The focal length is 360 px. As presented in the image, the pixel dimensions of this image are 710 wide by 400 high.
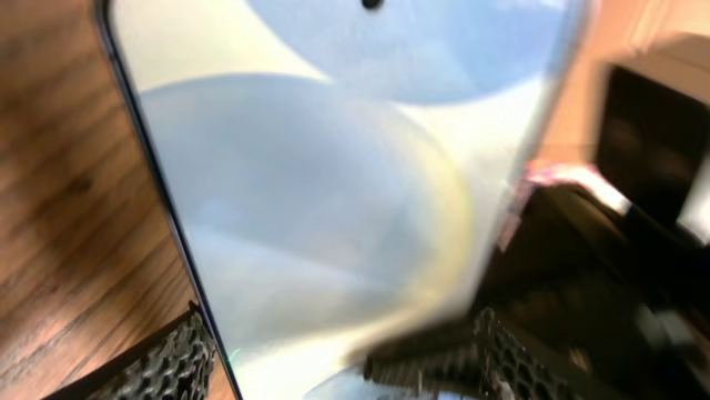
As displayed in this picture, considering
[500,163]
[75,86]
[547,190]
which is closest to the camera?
[500,163]

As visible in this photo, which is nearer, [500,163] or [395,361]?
[500,163]

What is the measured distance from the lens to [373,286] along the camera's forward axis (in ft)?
0.267

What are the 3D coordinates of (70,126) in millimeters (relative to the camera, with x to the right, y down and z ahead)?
(-69, -18, 86)

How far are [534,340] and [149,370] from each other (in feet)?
0.251

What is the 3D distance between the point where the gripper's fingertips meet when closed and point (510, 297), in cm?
5.7

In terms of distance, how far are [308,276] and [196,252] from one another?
0.076ft

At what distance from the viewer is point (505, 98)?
5.7 centimetres

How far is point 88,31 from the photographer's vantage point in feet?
0.288

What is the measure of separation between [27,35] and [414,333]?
0.375ft

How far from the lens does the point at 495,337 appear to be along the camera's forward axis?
94 millimetres

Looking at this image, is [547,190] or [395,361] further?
[547,190]

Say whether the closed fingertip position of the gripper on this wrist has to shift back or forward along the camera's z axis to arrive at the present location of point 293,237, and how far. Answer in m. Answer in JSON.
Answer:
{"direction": "back", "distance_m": 0.025}

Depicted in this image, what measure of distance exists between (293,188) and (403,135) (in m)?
0.021

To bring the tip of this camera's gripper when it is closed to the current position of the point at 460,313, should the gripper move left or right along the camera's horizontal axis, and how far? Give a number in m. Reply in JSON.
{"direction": "right", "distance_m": 0.031}

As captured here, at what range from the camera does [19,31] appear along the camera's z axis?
0.074 m

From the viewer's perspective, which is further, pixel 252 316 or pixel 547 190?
pixel 547 190

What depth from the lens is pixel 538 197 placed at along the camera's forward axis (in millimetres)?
147

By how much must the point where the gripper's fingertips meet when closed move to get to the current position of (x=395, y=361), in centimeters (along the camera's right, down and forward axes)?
(1.3, 1.4, 1.2)

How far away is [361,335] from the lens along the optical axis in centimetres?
9.2

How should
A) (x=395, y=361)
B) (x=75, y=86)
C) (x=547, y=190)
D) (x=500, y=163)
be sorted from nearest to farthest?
(x=500, y=163), (x=75, y=86), (x=395, y=361), (x=547, y=190)

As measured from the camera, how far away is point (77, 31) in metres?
0.085

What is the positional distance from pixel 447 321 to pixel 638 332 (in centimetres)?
5.4

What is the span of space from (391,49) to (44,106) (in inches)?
3.16

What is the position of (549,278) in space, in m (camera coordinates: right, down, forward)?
(0.066, 0.026, 0.122)

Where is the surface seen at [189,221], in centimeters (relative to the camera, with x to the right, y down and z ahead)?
(-3.2, 0.4, 6.8)

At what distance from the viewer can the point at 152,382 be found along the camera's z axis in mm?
68
